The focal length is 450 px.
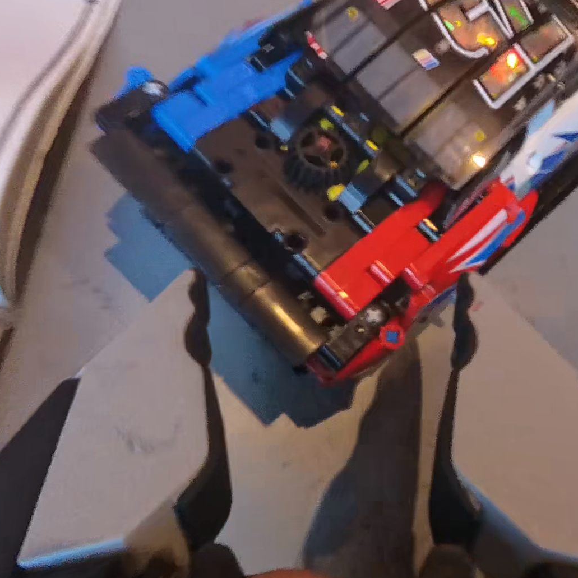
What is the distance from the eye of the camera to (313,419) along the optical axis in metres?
0.164

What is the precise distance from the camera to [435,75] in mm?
142

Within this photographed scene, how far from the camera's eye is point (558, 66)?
147mm

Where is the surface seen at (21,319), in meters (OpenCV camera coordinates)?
(-0.090, 0.011, 0.165)

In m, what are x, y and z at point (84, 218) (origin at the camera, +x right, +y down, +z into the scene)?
(-0.076, -0.025, 0.182)

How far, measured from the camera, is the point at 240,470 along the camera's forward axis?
0.507 feet

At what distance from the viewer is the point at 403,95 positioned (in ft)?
0.463

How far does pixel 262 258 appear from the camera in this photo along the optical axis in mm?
135

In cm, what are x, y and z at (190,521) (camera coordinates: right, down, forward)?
(-1.5, 3.6, 7.0)

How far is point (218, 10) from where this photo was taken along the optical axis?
0.758ft

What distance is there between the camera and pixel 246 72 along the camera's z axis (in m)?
0.156

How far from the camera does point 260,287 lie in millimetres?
130
